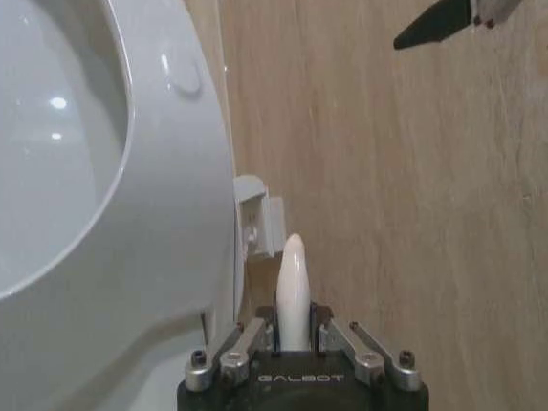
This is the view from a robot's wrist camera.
[request] Can you tell how far point (404, 302) is from the camera?
[reply] about 48.2 cm
[request] How far from the camera would you say point (531, 34) is?
[reply] about 36.1 cm
[request] Point (545, 363) — depth?
[reply] about 35.3 cm
[request] So how far is point (312, 52) from point (373, 167)?
[reply] about 22.0 cm
